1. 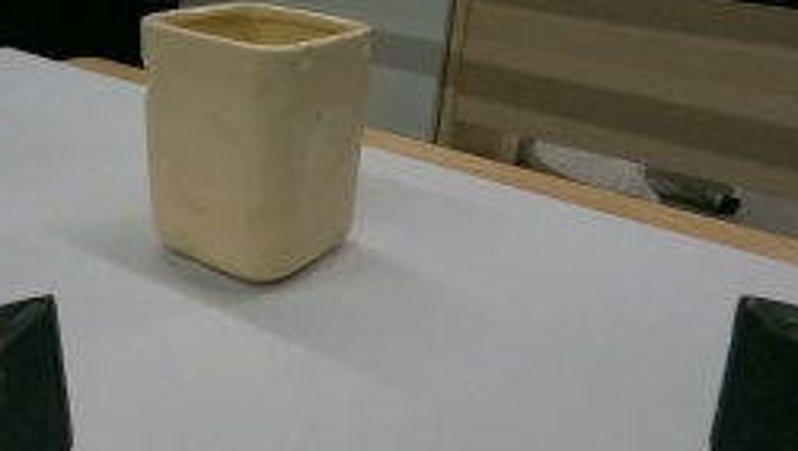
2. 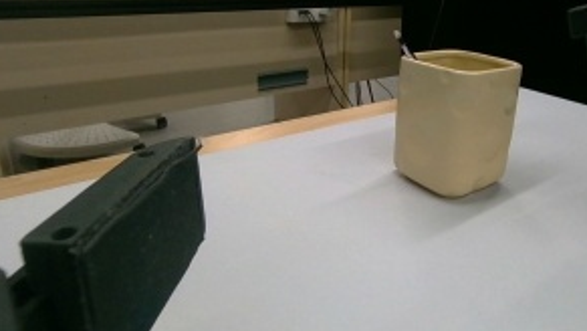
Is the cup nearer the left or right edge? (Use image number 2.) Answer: right
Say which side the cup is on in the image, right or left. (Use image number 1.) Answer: left
